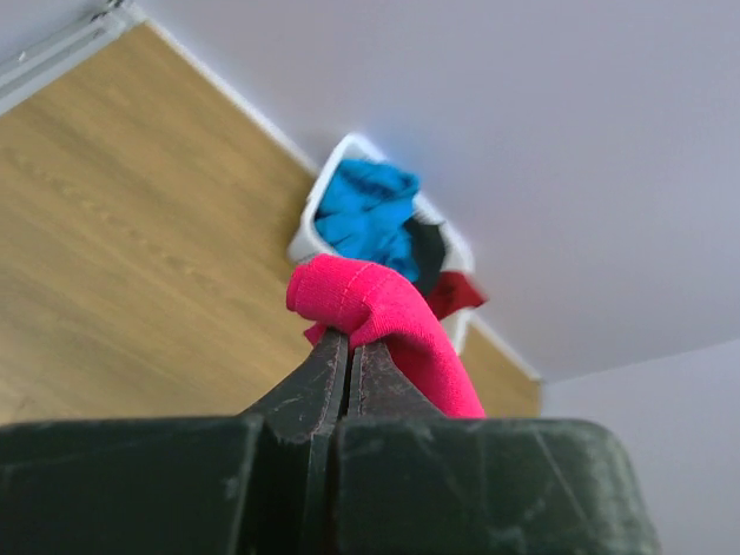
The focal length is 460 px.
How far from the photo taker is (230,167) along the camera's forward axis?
695mm

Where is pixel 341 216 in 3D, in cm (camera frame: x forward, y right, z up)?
(70.1, -4.4, 9.2)

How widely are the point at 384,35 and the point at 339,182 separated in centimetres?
21.5

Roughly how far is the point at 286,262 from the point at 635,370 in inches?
32.21

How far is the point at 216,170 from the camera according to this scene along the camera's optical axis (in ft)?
2.214

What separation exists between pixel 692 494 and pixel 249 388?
31.38 inches

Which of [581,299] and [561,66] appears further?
[581,299]

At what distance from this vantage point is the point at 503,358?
1.064 m

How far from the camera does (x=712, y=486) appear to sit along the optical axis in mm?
787

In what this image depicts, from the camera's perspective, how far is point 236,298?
619mm

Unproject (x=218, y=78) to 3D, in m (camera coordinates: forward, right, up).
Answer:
(0.742, -0.243, 0.320)

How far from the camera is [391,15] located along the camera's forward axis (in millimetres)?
622

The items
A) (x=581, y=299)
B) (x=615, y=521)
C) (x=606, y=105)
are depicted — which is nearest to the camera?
(x=615, y=521)

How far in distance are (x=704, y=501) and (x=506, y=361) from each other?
43.4cm

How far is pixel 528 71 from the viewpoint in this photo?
2.068 ft

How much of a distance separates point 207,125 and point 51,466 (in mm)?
740

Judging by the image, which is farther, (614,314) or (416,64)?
(614,314)

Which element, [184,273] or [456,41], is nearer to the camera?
[184,273]

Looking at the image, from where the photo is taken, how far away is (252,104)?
77.0 centimetres

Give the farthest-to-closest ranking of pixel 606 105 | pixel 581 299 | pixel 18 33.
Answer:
pixel 581 299 → pixel 606 105 → pixel 18 33

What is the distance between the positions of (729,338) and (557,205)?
48.2cm

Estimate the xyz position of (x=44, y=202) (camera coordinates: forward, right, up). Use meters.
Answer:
(0.496, -0.351, 0.081)

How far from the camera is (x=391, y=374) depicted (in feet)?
0.328
